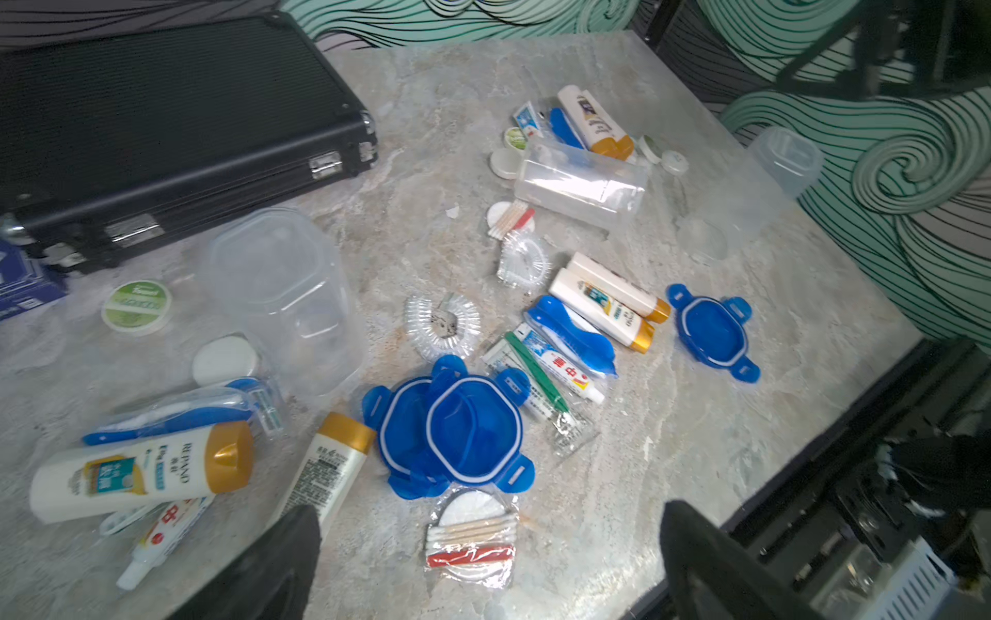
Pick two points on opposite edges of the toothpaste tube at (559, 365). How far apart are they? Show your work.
Real size ≈ 10.8 cm
Endpoints: (515, 329), (602, 401)
Apparent size = √((602 - 515)² + (401 - 329)²) = 113 px
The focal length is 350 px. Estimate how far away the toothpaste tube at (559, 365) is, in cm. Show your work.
Distance = focal length × real size / apparent size = 350 × 10.8 / 113 = 33.5 cm
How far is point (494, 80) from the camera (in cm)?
53.7
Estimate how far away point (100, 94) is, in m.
0.30
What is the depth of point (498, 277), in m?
0.39
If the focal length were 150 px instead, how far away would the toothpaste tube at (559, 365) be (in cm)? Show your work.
Distance = focal length × real size / apparent size = 150 × 10.8 / 113 = 14.3 cm
